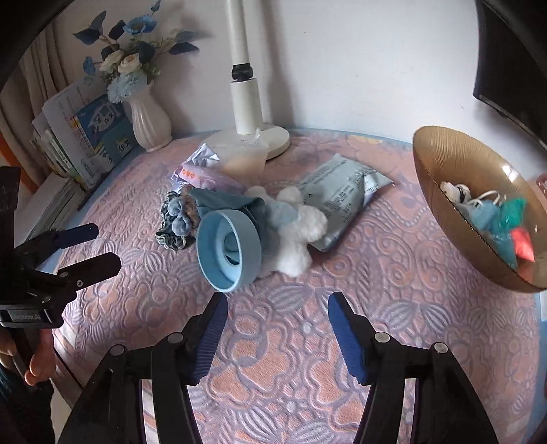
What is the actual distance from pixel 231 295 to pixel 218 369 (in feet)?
0.219

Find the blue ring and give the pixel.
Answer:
(227, 249)

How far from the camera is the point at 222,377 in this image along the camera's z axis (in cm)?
13.9

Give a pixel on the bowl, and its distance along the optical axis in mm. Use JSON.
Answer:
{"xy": [444, 160], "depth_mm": 227}

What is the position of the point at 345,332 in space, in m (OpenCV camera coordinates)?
(0.031, 0.041, 0.085)

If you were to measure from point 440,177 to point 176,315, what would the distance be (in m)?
0.378

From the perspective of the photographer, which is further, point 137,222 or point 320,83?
point 320,83

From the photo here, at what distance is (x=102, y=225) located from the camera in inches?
10.30

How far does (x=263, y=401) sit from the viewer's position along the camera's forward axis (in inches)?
4.95

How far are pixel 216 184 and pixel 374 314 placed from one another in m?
0.186

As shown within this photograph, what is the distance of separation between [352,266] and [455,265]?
123 mm

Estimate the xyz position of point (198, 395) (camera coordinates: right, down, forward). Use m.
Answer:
(-0.063, 0.125, 0.129)

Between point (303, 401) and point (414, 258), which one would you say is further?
point (414, 258)

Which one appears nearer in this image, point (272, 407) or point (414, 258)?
point (272, 407)

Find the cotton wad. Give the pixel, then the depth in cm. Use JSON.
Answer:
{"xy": [296, 235], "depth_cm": 16.9}

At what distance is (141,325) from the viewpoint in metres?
0.169

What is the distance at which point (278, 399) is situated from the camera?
0.414 feet

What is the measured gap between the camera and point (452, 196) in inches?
7.41

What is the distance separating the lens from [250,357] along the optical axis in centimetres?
14.9

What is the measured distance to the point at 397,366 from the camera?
55 millimetres
